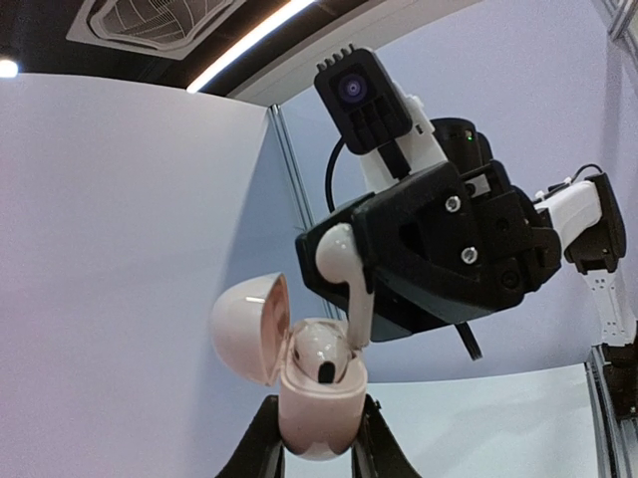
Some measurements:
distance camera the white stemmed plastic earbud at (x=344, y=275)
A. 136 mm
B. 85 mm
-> B. 85 mm
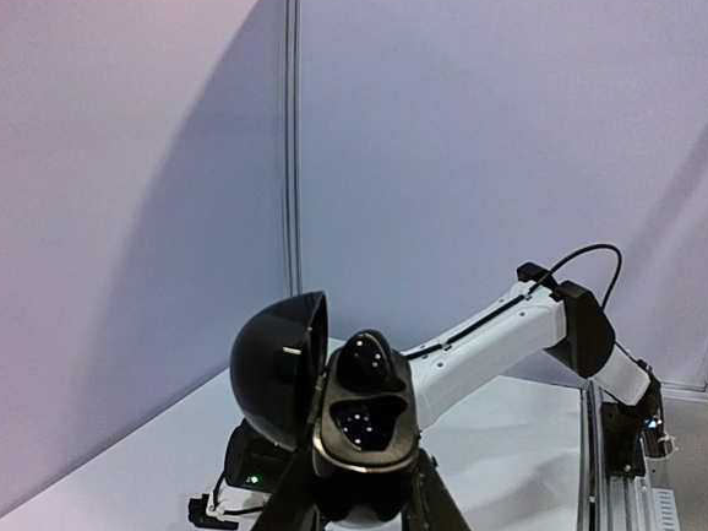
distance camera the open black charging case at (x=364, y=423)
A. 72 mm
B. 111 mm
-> A. 72 mm
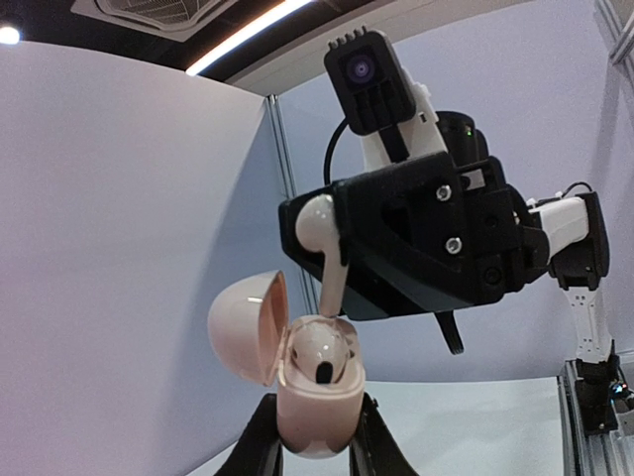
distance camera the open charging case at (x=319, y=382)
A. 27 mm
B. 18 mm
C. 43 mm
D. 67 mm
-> D. 67 mm
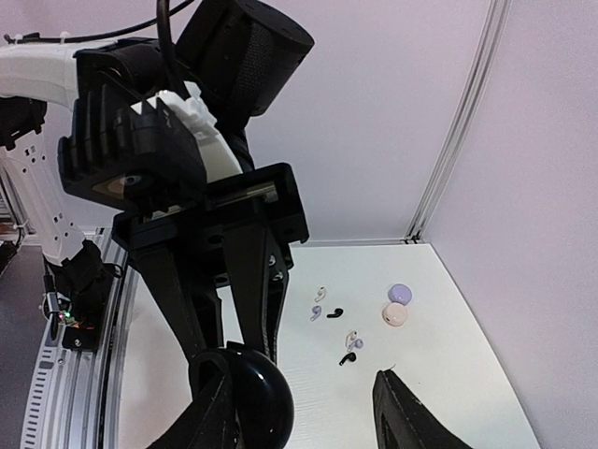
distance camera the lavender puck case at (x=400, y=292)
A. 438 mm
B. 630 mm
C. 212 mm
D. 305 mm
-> B. 630 mm
